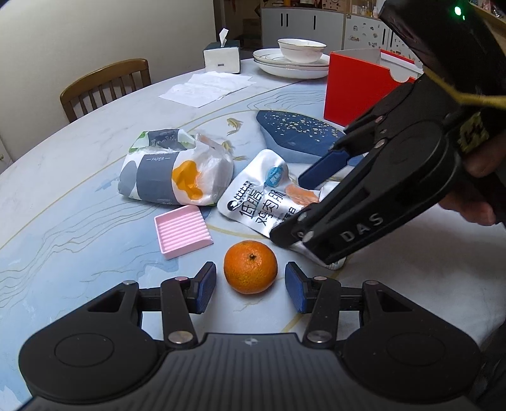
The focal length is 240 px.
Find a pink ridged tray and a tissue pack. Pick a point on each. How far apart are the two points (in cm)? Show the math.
Pink ridged tray: at (182, 231), depth ≈ 19.7 cm
Tissue pack: at (174, 169), depth ≈ 19.3 cm
Difference in the image plane ≈ 5.3 cm
Depth difference = 19.7 - 19.3 = 0.4 cm
Total distance = √(difference in the image plane² + depth difference²) = √(5.3² + 0.4²) = 5.3 cm
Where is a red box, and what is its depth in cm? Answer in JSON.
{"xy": [357, 87], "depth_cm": 26.8}
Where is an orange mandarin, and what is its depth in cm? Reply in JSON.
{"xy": [250, 266], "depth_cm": 13.7}
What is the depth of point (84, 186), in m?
0.253
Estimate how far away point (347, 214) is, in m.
0.095
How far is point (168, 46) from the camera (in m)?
0.987
